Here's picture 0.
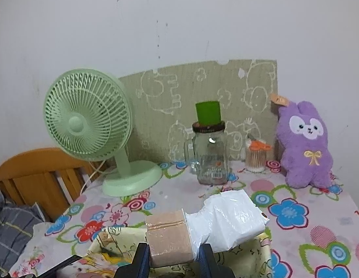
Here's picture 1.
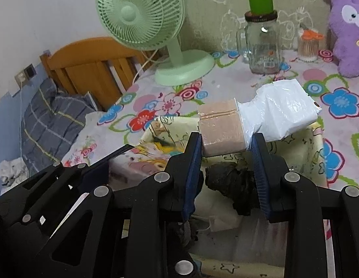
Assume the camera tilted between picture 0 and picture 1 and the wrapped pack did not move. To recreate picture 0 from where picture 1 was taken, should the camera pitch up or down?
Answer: up
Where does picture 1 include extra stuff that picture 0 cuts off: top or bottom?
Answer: bottom
